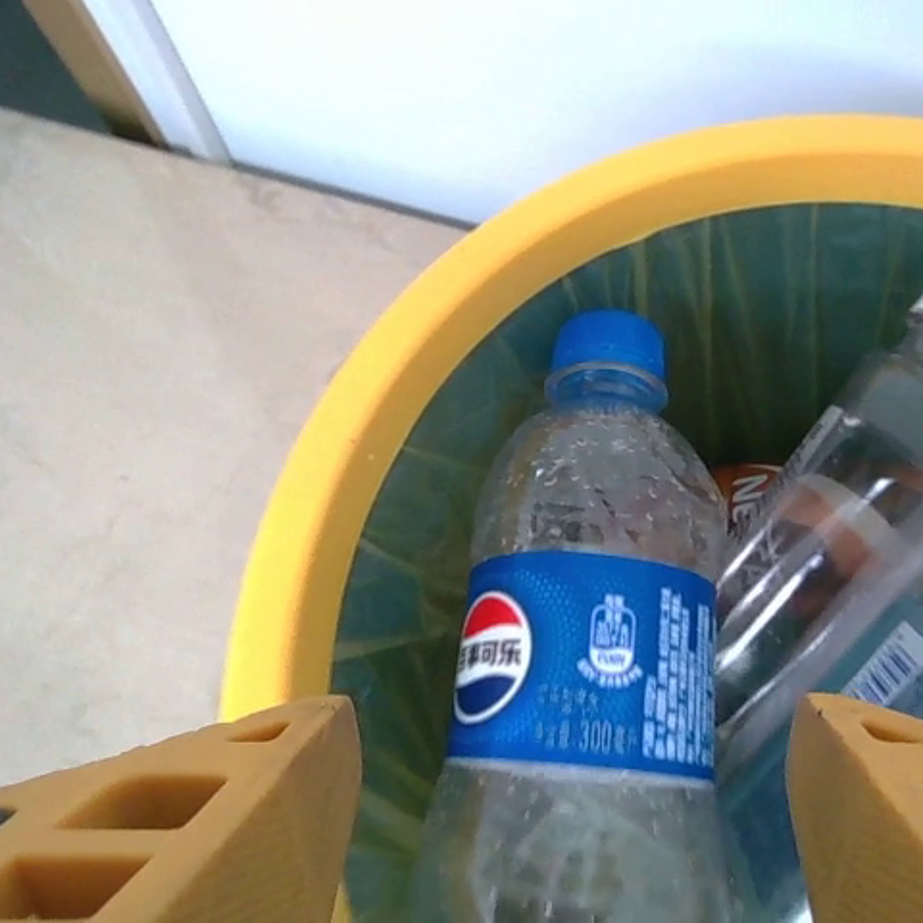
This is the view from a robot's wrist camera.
How far must I push the gripper forward so the fingertips line up with the blue-capped bottle at column 585, row 635?
Options: 3 centimeters | 7 centimeters | 5 centimeters
5 centimeters
How far must I push the gripper forward so the fingertips line up with the white-capped bottle at column 883, row 462?
Options: 7 centimeters | 10 centimeters
10 centimeters
What side-to-side motion aligns the claw with the white-capped bottle at column 883, row 462?
Options: right by 8 centimeters | left by 8 centimeters
right by 8 centimeters
Tell me if the tool tip is pointed at the blue-capped bottle at column 585, row 635 with no more than 5 centimeters of miss.
Options: Yes | No
Yes
